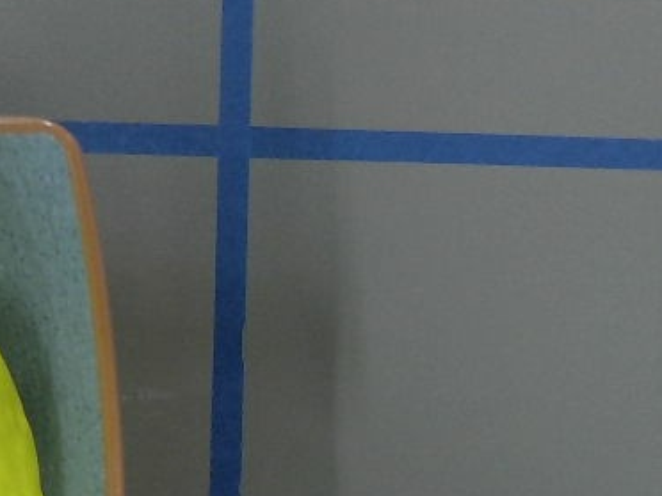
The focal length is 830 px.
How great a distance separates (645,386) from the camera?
0.260 metres

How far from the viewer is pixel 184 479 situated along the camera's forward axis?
0.269m

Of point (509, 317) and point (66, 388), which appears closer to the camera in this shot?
point (66, 388)

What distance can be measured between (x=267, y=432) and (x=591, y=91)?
153 millimetres

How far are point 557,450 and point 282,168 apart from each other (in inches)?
5.08

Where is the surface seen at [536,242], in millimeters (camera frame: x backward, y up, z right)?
(-265, 2, 67)

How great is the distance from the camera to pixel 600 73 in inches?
10.49

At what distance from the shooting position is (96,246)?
0.214m

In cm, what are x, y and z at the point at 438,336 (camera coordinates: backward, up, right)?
(-26.6, -2.9, 3.5)

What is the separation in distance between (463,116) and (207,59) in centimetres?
8.4

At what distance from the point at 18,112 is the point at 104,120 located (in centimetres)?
2.7

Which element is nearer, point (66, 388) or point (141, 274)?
point (66, 388)

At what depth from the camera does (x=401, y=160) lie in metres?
0.270

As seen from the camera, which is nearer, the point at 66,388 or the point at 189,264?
the point at 66,388

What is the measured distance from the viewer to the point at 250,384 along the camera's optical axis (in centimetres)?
27.0

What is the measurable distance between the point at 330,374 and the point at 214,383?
0.037 meters

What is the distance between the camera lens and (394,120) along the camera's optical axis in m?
0.271

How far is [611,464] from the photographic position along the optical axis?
25.9 centimetres

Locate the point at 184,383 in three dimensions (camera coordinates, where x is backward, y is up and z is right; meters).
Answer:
(-0.271, -0.044, -0.047)

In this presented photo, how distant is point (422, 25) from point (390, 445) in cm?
13.7

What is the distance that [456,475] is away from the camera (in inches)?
10.36
